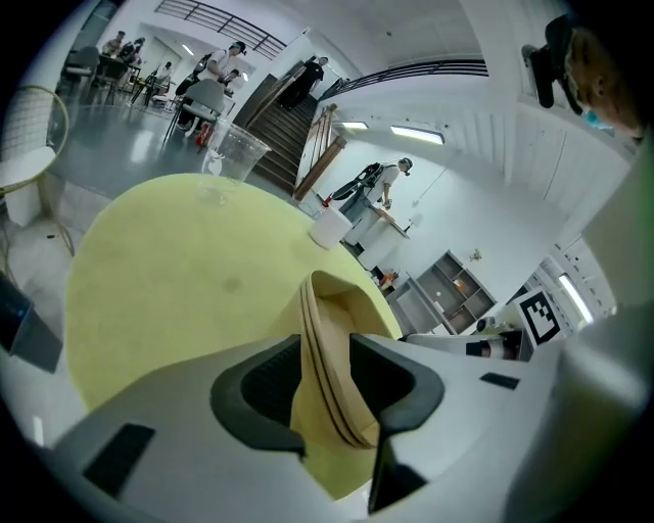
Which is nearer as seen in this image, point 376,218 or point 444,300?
point 444,300

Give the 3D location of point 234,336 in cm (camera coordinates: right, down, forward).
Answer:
(-7.8, 6.5, 11.1)

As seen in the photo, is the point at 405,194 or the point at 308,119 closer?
the point at 405,194

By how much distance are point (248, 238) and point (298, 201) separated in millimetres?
2466

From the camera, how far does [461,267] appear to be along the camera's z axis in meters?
1.504

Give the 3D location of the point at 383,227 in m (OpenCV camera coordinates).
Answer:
(0.912, -0.532, 2.356)

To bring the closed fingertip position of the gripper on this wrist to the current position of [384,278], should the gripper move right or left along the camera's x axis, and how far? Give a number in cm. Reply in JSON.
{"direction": "right", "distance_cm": 83.8}

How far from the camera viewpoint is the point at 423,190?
214.7cm

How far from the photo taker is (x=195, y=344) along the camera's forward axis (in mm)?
85

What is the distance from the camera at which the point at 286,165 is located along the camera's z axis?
97.52 inches

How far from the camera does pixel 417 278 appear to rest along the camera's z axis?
1.876 meters

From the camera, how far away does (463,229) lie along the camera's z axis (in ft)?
5.264

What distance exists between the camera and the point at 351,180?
3532 mm

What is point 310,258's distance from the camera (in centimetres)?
31.4

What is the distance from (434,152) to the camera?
2086 mm

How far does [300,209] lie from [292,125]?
2385mm

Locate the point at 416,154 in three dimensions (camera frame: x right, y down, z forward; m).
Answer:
(1.711, -2.024, 2.357)

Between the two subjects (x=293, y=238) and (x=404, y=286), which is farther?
(x=404, y=286)

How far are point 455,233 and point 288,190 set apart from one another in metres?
2.600

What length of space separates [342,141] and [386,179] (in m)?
0.947

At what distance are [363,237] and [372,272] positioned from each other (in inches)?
28.34

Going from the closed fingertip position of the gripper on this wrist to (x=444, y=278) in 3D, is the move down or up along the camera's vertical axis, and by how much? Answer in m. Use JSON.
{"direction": "down", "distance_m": 0.172}

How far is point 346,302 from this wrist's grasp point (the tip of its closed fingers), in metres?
0.107

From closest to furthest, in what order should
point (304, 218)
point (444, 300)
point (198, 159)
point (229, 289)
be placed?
point (229, 289) < point (304, 218) < point (198, 159) < point (444, 300)

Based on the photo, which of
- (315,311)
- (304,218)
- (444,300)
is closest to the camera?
(315,311)

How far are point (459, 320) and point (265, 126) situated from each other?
4295mm

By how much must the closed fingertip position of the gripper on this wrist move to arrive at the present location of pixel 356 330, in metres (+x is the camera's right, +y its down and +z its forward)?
(0.032, 0.043, 0.088)
